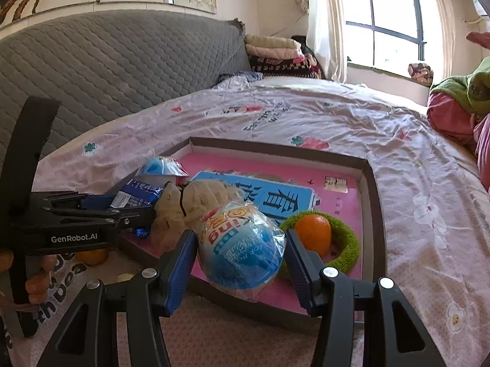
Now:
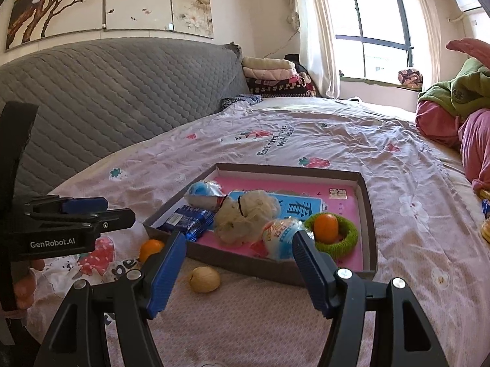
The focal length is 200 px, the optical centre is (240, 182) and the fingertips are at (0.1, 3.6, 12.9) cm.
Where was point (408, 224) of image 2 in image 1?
[424, 236]
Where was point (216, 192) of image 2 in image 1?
[175, 171]
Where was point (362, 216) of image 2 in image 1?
[366, 219]
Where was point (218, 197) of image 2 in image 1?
[177, 177]
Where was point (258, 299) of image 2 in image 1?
[196, 332]
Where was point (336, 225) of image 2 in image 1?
[327, 232]
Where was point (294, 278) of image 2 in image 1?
[246, 307]
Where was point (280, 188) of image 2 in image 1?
[262, 171]
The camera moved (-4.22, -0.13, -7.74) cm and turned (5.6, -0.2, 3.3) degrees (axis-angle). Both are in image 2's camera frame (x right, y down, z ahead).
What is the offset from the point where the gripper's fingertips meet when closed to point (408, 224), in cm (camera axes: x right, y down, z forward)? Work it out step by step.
Same point in image 1: (424, 236)
Lens distortion: too large to triangulate
Depth ≈ 21.3 cm
Right of the camera ≈ 24.8 cm
Down from the camera ≈ 6.3 cm
Offset = (right, down, depth) - fingertips = (24.8, 6.3, 21.3) - (0.1, 3.6, 12.9) = (24.7, 2.7, 8.4) cm
Between the fingers? no
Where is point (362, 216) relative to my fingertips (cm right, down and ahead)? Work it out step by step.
Same point in image 1: (366, 219)
Lens distortion: too large to triangulate
Depth ≈ 25.1 cm
Right of the camera ≈ 17.8 cm
Down from the camera ≈ 5.0 cm
Offset = (right, down, depth) - fingertips = (17.8, 5.0, 25.1) - (0.1, 3.6, 12.9) = (17.7, 1.4, 12.2) cm
Between the fingers? no
